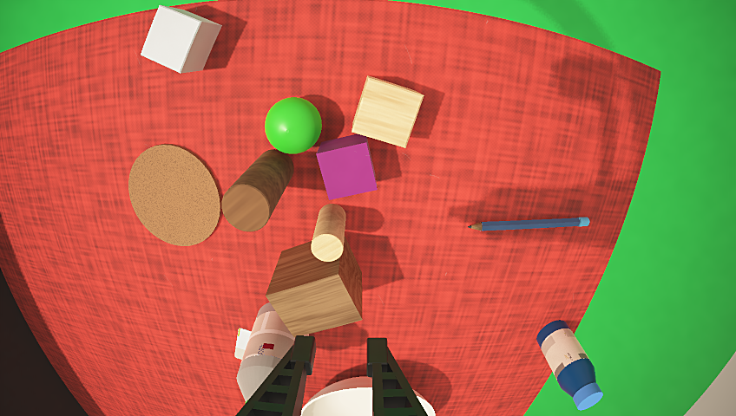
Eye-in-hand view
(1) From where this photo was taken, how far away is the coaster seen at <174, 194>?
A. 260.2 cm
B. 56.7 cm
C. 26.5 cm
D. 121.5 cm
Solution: C.
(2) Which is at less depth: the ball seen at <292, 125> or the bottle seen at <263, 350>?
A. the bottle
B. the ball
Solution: B.
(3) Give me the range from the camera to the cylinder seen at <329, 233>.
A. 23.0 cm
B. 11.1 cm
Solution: A.
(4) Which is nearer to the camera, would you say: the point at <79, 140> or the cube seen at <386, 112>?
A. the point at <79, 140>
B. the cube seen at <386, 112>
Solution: B.
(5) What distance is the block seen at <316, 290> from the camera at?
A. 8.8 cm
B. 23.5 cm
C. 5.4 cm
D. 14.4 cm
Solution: B.
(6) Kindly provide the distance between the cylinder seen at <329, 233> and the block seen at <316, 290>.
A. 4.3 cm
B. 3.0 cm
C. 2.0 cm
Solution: A.
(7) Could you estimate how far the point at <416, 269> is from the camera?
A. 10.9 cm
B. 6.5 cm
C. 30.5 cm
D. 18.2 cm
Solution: C.
